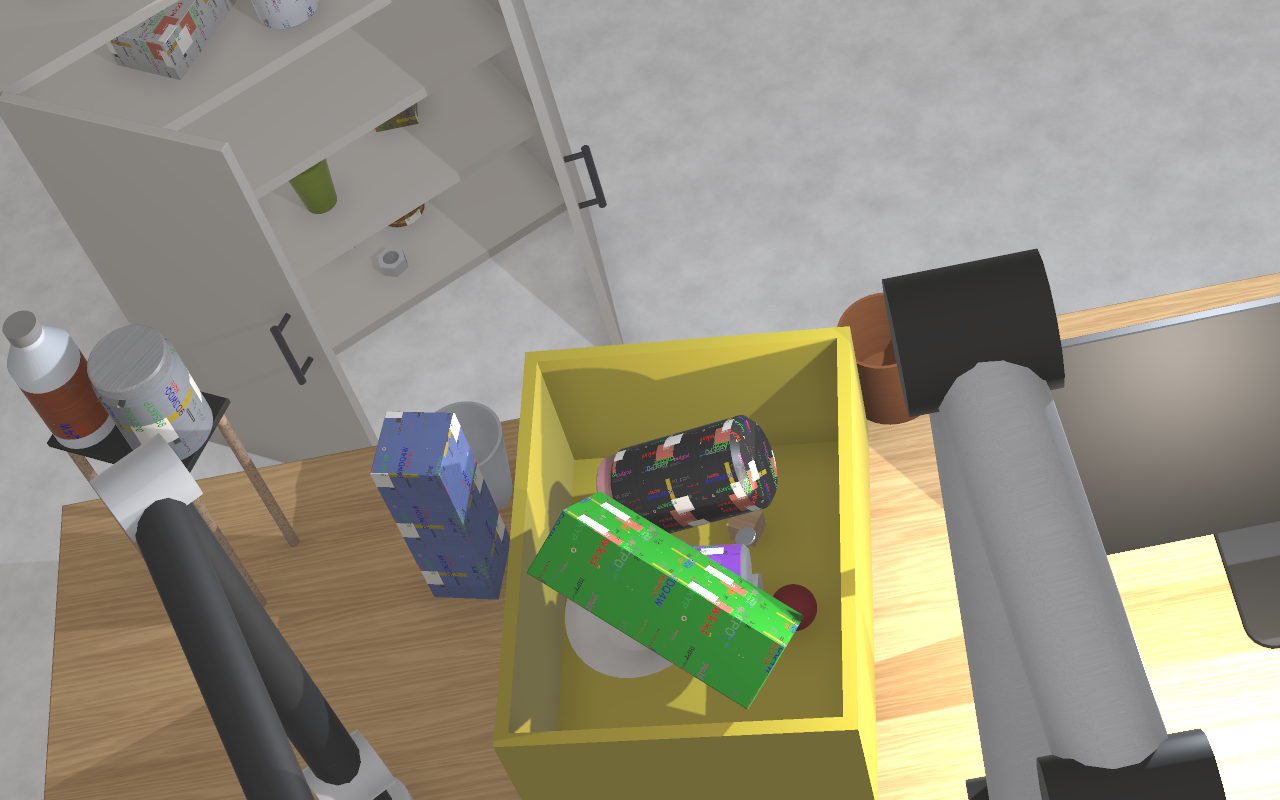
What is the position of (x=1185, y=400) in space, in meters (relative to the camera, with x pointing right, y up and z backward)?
(0.429, 0.000, -1.741)

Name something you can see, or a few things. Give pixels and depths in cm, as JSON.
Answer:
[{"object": "bottle", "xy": [55, 381], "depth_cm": 190.2}, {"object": "box", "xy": [441, 504], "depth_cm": 196.3}]

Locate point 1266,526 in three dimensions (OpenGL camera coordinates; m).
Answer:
(0.561, -0.113, -1.983)

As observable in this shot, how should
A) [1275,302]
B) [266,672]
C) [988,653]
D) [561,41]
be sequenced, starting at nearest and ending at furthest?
[988,653] → [1275,302] → [266,672] → [561,41]

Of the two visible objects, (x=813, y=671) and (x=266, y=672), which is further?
(x=813, y=671)

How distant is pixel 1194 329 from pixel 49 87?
1697 millimetres

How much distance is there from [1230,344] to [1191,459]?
6.07 inches

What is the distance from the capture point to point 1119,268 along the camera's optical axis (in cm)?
305.0

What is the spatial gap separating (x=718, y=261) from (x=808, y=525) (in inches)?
45.36

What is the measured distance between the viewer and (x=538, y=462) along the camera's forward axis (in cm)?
201.1

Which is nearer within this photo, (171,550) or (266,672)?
(171,550)

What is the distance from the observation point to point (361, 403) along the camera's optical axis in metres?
3.158

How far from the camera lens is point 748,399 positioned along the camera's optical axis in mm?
2074

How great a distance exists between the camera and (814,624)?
6.622ft

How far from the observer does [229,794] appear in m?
2.033

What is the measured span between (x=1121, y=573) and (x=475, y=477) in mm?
590

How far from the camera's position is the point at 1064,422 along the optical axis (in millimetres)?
1745

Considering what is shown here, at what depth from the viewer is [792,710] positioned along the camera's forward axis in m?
1.973
